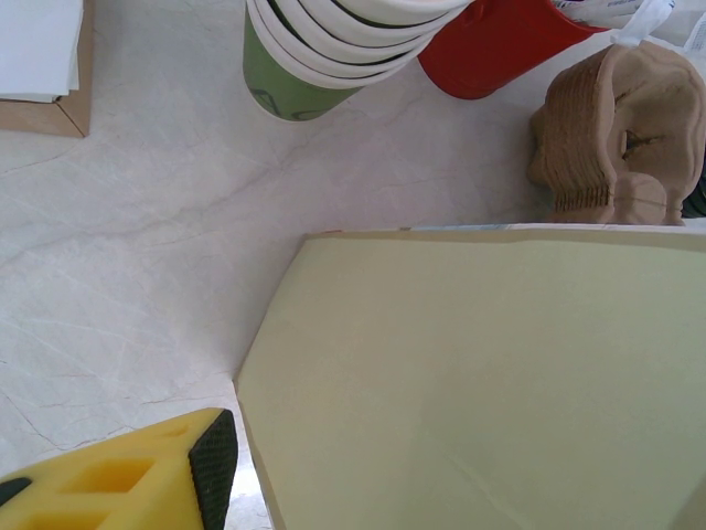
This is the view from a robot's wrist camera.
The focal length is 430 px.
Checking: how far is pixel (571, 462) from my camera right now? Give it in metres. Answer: The depth of pixel (571, 462) is 0.062 metres.
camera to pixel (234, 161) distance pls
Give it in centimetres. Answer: Looking through the camera, pixel (234, 161) is about 28.2 centimetres away.
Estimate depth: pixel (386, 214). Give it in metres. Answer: The estimated depth of pixel (386, 214) from the camera is 0.320 metres.
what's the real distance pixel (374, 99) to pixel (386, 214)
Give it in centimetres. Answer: distance from pixel (374, 99) to pixel (386, 214) is roughly 8.4 centimetres
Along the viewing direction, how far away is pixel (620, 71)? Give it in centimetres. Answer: The distance between the lens and pixel (620, 71) is 29.3 centimetres.
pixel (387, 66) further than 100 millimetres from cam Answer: Yes.
